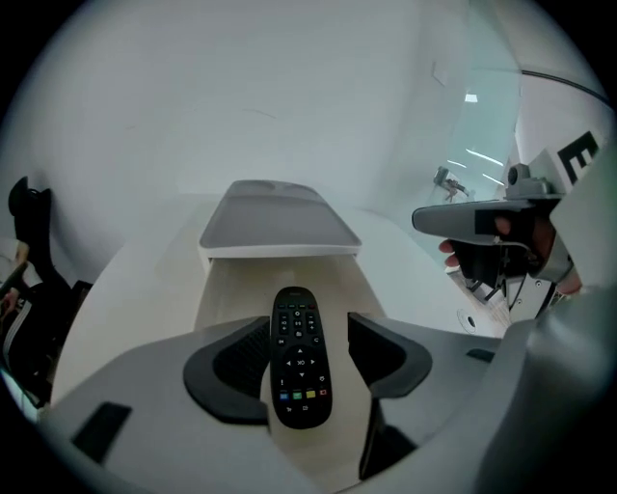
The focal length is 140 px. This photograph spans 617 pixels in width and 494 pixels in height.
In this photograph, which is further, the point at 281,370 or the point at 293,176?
the point at 293,176

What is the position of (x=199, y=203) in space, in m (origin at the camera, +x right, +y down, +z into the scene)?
(-0.323, -0.127, 0.356)

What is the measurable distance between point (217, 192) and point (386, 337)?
541 mm

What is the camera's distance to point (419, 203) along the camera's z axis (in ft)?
1.883

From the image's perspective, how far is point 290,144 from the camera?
37.3 cm

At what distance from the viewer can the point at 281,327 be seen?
115 mm

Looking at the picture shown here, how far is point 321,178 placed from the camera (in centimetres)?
46.0

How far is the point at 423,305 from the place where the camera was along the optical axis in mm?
240

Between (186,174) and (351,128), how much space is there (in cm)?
53.2

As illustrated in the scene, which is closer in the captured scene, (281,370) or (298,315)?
(281,370)

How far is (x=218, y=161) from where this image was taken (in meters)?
0.356

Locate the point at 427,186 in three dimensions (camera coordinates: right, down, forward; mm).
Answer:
(526, -268, 520)

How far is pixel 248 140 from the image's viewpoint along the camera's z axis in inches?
13.42

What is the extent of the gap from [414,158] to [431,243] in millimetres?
558

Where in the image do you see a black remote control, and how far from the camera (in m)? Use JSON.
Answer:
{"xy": [300, 358], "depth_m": 0.101}

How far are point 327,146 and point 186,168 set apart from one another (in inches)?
17.43

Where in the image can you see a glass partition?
(481, 146)

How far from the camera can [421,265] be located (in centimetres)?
35.0
